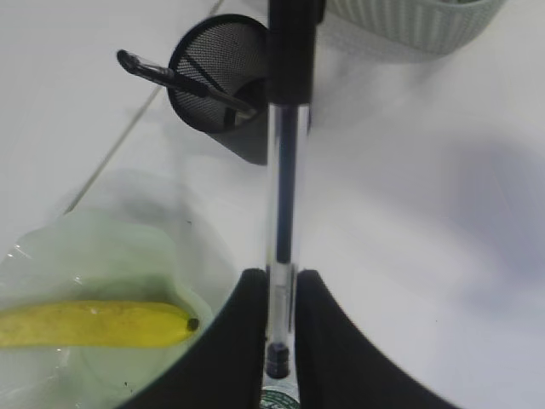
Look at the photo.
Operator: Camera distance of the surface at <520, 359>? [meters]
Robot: Its depth is about 0.296 meters.
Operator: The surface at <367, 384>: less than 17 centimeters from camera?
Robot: Yes
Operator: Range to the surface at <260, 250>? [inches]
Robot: 14.2 inches, roughly.
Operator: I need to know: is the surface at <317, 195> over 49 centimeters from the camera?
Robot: No
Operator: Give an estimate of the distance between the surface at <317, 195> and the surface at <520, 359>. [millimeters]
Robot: The distance is about 187 millimeters.
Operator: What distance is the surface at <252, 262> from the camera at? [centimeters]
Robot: Its depth is about 36.2 centimeters.
